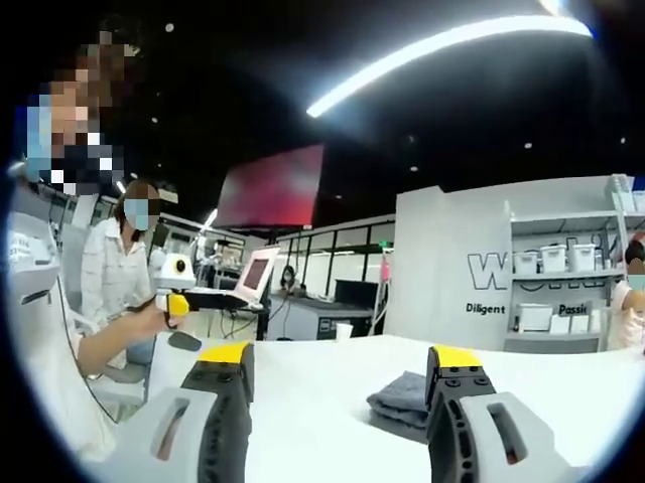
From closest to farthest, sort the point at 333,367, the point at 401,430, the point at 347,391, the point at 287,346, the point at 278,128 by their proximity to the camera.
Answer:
1. the point at 401,430
2. the point at 347,391
3. the point at 333,367
4. the point at 287,346
5. the point at 278,128

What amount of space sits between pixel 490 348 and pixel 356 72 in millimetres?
3220

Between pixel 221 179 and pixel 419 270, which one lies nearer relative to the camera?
pixel 419 270

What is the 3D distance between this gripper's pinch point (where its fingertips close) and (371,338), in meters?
1.024

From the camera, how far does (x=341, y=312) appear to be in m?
2.574

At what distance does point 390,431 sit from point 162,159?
15.812 feet

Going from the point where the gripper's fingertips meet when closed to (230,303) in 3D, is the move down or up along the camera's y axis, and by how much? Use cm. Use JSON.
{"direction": "down", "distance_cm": 3.6}

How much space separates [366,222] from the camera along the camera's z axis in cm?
460.6

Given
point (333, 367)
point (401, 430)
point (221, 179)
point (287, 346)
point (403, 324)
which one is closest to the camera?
point (401, 430)

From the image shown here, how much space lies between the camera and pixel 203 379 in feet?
0.203

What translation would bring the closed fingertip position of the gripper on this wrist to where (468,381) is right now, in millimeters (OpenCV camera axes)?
(43, -3, -65)

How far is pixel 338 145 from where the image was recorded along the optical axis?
261.8cm

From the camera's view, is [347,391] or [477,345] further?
[477,345]

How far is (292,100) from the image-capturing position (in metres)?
1.945

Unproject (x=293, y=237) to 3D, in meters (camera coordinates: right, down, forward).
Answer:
(-1.232, -0.437, 6.240)

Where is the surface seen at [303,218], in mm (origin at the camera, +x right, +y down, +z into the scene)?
(-109, -117, 729)

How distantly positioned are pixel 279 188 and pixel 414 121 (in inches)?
80.69

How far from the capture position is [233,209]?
907 mm

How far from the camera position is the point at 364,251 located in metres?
4.535

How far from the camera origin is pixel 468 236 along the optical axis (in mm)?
2517

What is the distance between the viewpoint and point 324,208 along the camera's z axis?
15.002ft

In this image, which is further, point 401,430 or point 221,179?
point 221,179

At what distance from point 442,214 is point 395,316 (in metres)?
1.612

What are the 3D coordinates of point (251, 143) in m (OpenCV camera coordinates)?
(-1.252, -1.633, 2.707)

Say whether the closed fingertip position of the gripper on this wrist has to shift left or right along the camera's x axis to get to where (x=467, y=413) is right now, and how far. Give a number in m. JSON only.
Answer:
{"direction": "right", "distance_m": 0.031}

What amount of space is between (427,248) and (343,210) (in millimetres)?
2206

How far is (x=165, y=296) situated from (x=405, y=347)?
94.9 cm
